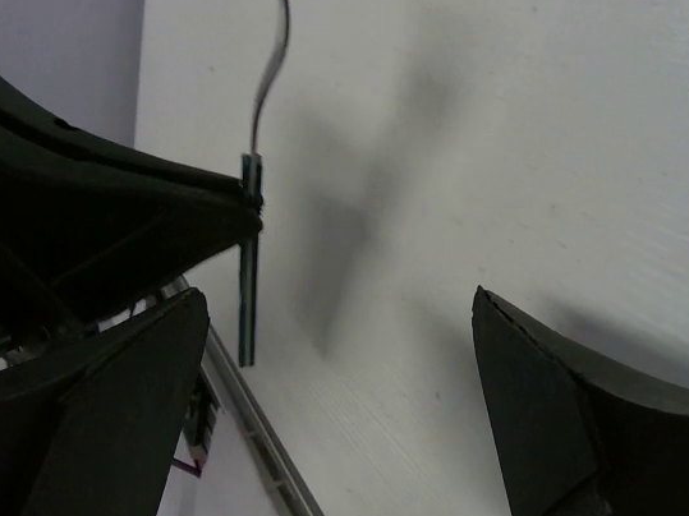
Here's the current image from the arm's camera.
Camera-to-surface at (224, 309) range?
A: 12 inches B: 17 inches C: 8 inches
B: 17 inches
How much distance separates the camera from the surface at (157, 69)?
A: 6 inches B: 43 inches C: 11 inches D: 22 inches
D: 22 inches
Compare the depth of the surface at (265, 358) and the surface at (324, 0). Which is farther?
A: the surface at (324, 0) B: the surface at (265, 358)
B: the surface at (265, 358)
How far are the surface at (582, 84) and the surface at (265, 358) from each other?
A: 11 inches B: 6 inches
A: 11 inches
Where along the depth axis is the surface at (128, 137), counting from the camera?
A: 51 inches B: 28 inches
B: 28 inches
